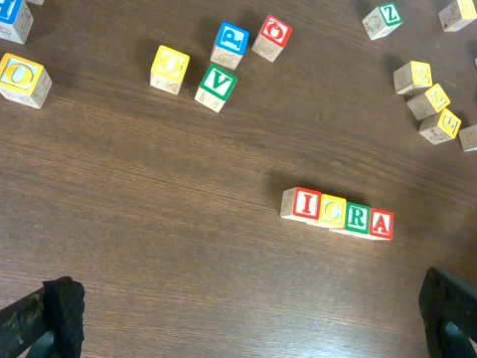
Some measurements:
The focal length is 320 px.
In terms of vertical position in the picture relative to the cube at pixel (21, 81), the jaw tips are further down.
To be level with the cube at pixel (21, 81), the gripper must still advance 20.3 cm.
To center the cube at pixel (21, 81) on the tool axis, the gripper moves 18.3 cm left and 2.9 cm up.
